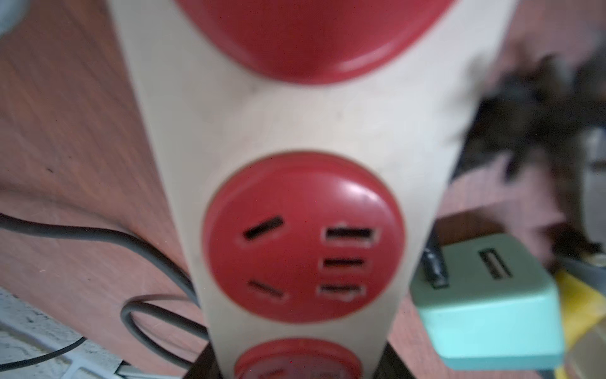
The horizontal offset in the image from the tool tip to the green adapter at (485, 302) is 2.3 in to the right.
